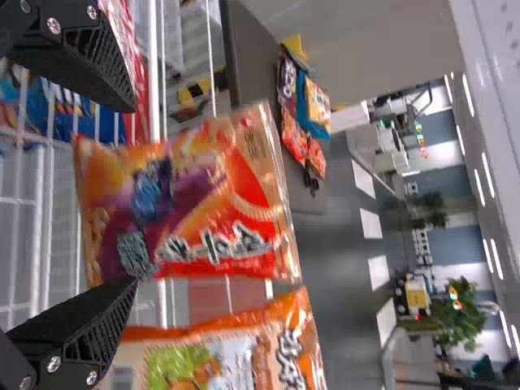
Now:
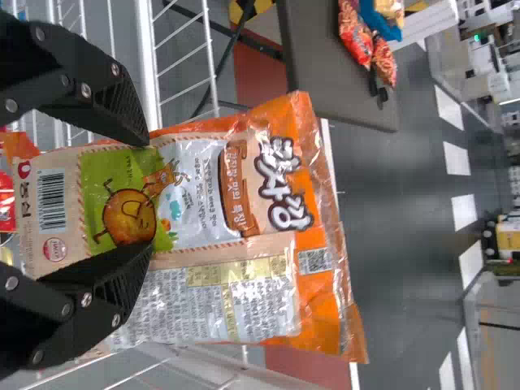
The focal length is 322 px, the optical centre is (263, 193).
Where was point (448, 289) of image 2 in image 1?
[370, 348]
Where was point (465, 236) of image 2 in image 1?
[380, 294]
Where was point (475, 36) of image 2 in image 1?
[381, 121]
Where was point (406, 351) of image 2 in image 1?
out of view
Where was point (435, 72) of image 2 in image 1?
[352, 149]
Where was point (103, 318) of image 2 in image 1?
on the gripper
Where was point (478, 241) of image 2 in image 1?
[391, 299]
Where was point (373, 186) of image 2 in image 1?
[302, 252]
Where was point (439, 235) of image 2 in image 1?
[360, 295]
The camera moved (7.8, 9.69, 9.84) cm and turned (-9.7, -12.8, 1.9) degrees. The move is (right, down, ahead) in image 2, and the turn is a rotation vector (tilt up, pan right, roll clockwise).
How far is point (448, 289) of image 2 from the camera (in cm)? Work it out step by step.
In image 1: (370, 348)
Lens distortion: small
Corrected for the turn = (370, 348) rotated by (9.7, 12.8, -1.9) degrees = (452, 293)
Shift in x = 452 - 448 = 4 px, too small to triangulate
Depth by eye ≈ 417.2 cm
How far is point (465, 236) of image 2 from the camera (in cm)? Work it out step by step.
In image 1: (380, 294)
Lens distortion: small
Corrected for the turn = (380, 294) rotated by (9.7, 12.8, -1.9) degrees = (466, 239)
Shift in y = 239 - 236 = 3 px, too small to triangulate
Depth by eye ≈ 519.0 cm
